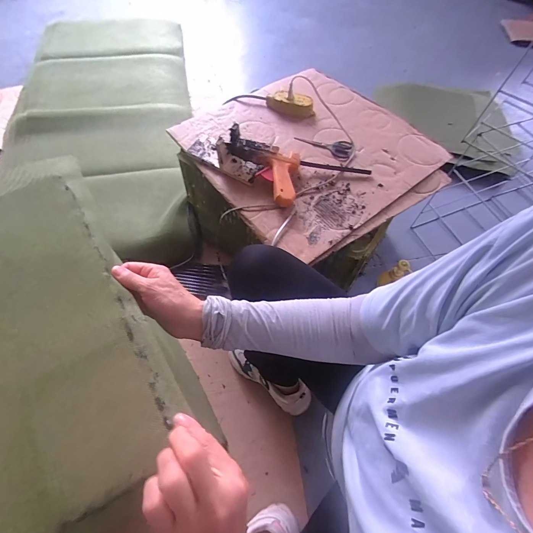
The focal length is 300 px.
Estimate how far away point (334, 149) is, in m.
0.802
